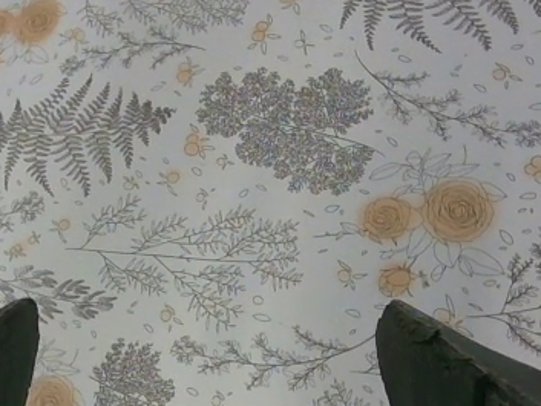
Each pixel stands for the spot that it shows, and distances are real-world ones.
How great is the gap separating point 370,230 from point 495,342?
9.5 centimetres

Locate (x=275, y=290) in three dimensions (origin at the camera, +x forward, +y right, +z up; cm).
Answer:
(37.6, 0.2, -5.5)

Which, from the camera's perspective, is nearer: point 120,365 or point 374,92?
point 120,365

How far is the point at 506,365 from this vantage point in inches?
4.07

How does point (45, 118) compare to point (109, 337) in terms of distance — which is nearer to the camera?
point (109, 337)

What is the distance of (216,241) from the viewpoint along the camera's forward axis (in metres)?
0.40

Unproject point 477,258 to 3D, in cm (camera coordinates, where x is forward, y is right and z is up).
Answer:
(35.8, 11.9, -3.2)

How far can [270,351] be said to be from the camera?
0.36 meters

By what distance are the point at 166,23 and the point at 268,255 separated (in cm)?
20.5

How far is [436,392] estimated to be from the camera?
113 millimetres

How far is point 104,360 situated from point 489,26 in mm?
330

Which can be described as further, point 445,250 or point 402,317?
point 445,250

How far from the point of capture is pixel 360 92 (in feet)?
1.34

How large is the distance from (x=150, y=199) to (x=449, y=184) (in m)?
0.20

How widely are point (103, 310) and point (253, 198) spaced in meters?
0.13

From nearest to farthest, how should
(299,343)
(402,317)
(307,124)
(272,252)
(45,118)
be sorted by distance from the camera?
(402,317) → (299,343) → (272,252) → (307,124) → (45,118)

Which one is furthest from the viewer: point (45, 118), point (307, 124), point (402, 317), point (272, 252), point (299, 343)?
point (45, 118)

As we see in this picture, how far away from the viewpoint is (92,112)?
1.487ft

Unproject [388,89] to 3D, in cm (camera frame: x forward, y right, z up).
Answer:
(40.6, 7.6, 7.3)

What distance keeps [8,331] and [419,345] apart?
86 millimetres

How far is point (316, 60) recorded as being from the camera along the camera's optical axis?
425 millimetres

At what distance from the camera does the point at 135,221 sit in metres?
0.41

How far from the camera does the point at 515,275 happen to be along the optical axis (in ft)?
1.15
